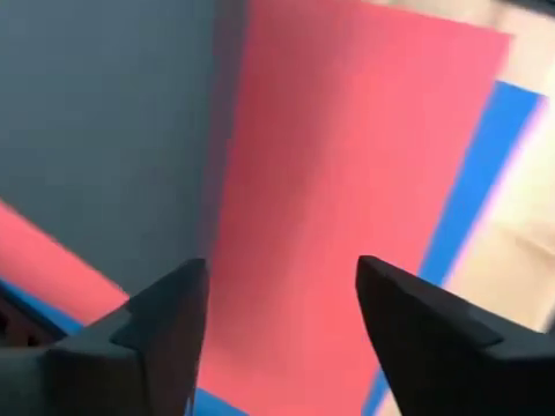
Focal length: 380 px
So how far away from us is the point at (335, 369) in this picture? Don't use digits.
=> Nineteen centimetres.
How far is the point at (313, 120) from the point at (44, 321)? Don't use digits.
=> Twenty centimetres.
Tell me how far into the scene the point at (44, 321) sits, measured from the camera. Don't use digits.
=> Twenty-one centimetres.
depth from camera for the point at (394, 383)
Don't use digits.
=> Nine centimetres.
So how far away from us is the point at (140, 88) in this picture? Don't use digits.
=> Twenty-three centimetres.
